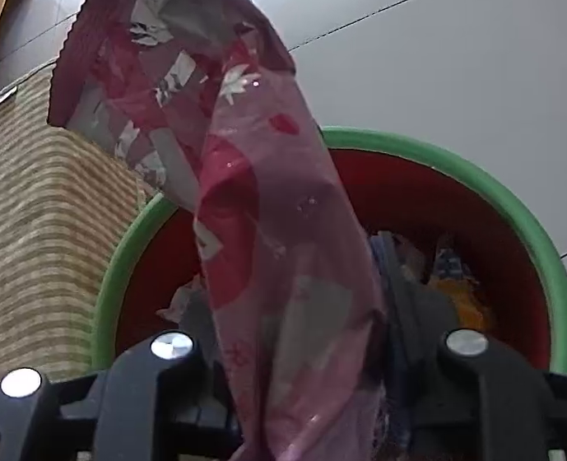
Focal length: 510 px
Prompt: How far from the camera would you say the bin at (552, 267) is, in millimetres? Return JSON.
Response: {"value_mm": 210}

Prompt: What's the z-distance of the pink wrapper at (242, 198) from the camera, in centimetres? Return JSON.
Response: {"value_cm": 8.5}

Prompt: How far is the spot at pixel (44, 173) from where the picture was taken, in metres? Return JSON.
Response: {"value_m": 0.327}

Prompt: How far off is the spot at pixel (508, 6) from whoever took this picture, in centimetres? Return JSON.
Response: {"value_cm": 81.8}

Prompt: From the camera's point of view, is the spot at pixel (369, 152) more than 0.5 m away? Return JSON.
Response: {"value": false}

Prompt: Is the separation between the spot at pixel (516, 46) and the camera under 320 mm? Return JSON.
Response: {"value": false}

